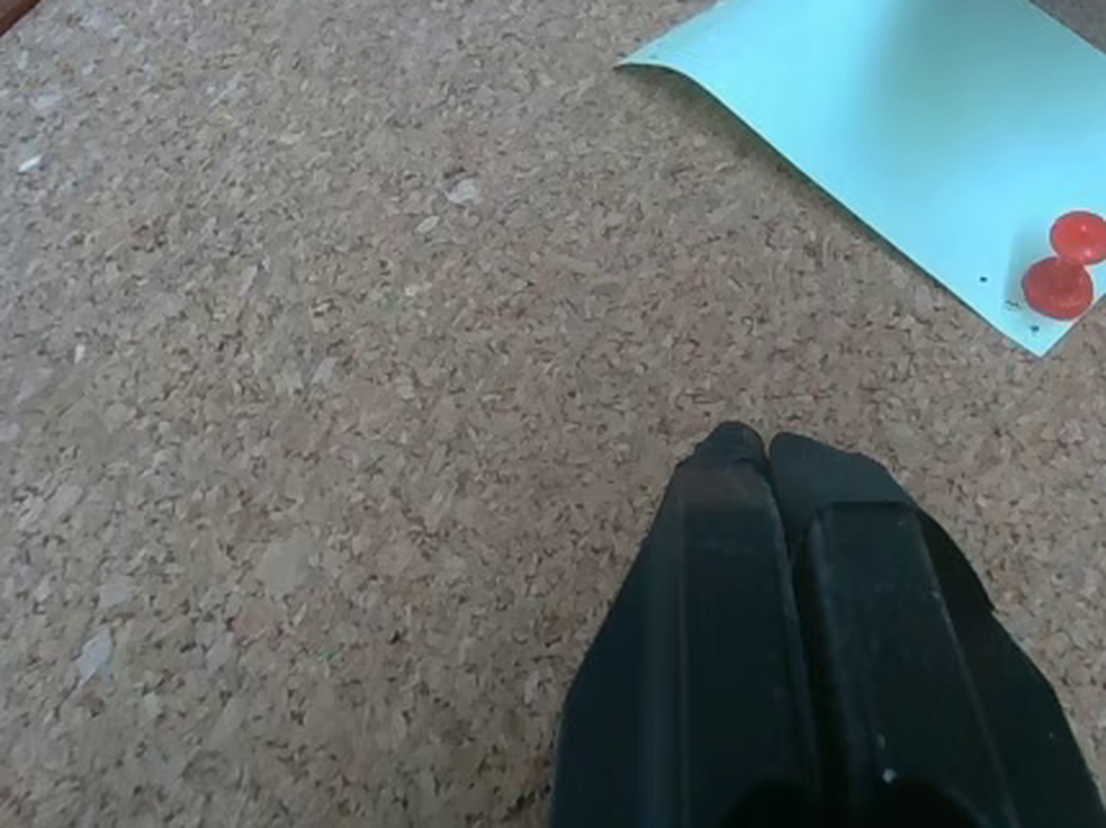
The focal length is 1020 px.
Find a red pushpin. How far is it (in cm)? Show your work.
Location: (1058, 289)
Edges: (1045, 315), (1096, 213)
Size in the image = sqrt((1096 - 1045)**2 + (315 - 213)**2) = 114 px
Real size ~ 1.3 cm
Depth = focal length * real size / size in the image = 1020 * 1.3 / 114 = 11.6 cm
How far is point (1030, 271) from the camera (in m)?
0.12
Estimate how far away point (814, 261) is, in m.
0.12
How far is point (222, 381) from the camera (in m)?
0.11
